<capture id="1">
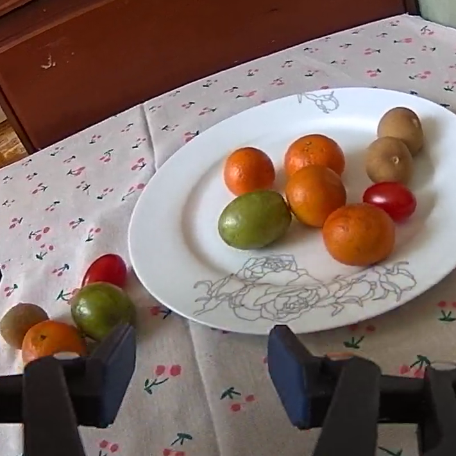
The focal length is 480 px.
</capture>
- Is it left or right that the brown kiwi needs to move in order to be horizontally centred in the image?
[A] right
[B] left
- B
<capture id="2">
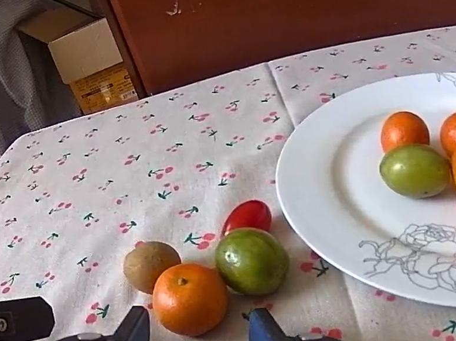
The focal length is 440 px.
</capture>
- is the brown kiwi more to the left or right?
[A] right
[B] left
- B
